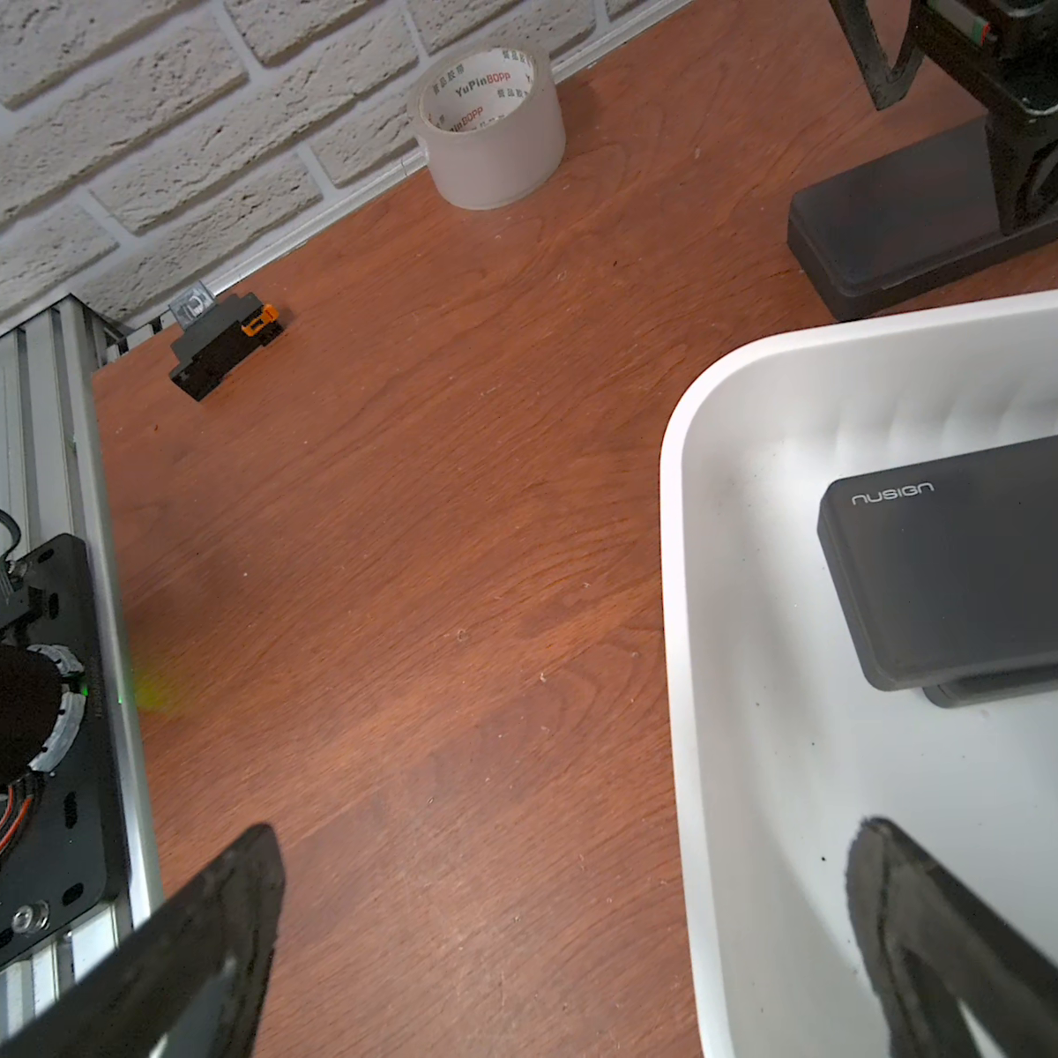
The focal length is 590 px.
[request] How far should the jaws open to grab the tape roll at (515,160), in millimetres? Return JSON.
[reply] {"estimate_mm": 89}
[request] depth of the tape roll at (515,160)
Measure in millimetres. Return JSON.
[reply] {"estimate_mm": 382}
